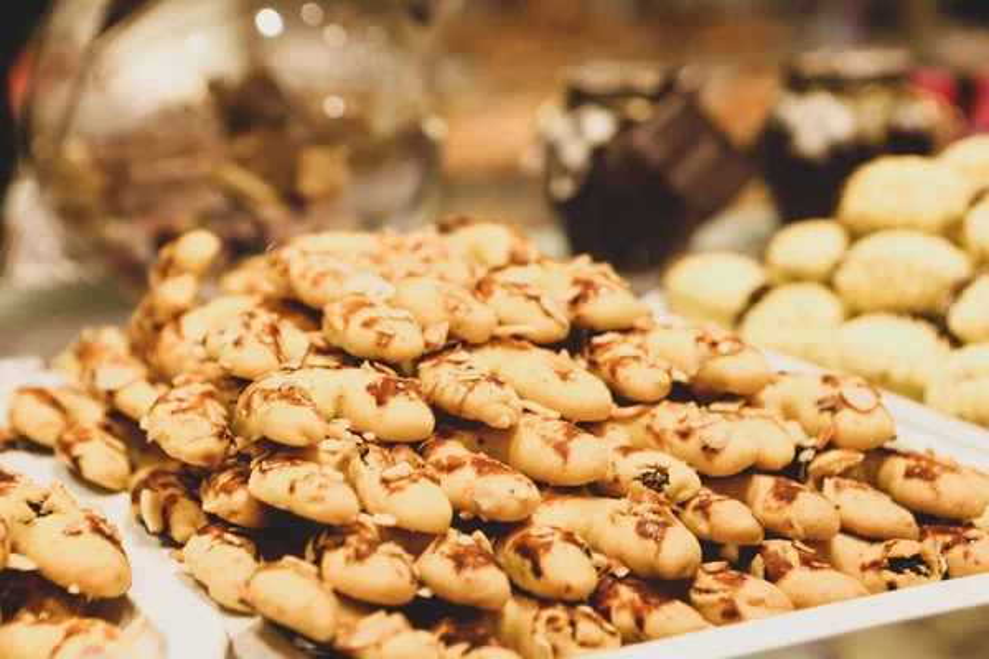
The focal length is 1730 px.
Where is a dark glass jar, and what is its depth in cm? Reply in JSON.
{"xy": [635, 163], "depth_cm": 91.7}
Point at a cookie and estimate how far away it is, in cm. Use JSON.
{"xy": [328, 402], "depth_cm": 57.6}
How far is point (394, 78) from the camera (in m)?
0.952
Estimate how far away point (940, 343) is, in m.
0.718
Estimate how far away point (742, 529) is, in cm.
56.1
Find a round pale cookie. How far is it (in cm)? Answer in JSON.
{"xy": [900, 272], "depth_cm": 74.2}
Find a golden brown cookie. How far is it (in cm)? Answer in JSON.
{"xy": [627, 531], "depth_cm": 55.2}
